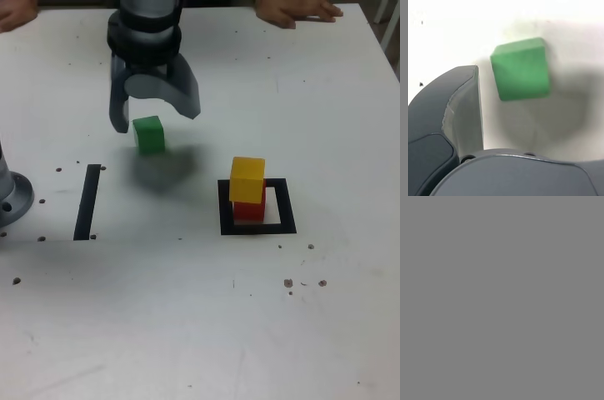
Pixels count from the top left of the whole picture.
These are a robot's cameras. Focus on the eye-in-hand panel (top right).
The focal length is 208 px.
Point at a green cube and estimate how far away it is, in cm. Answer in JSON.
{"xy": [521, 68], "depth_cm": 15.5}
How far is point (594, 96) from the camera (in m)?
0.19
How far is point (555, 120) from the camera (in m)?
0.21
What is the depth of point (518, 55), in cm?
15.2
